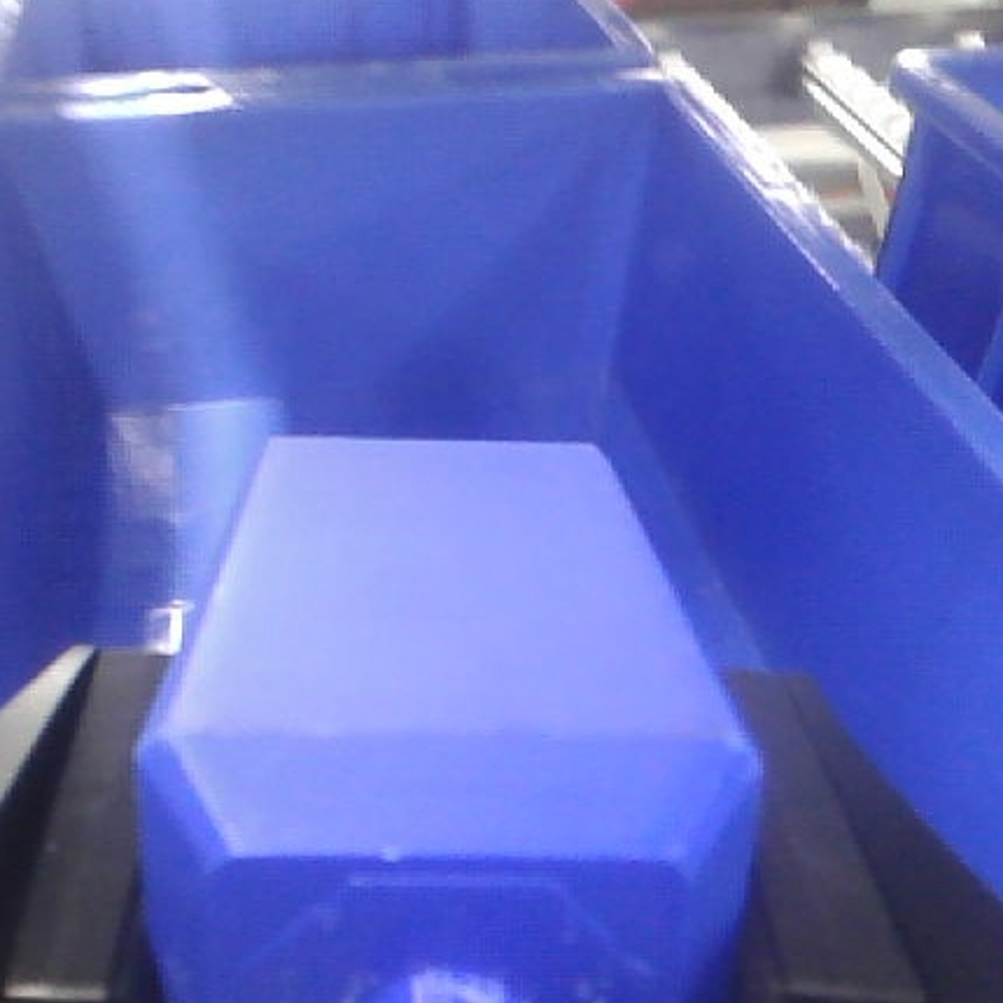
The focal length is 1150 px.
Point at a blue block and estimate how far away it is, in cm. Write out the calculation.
Pixel: (442, 749)
Edges: (141, 770), (756, 773)
Size in pixels = sqrt((756 - 141)^2 + (773 - 770)^2) = 615 px
Actual size: about 4.0 cm
Distance from the camera = focal length * actual size / size in pixels = 1150 * 4.0 / 615 = 7.5 cm
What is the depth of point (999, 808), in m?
0.350
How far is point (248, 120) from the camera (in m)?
0.555
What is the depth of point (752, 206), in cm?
48.4
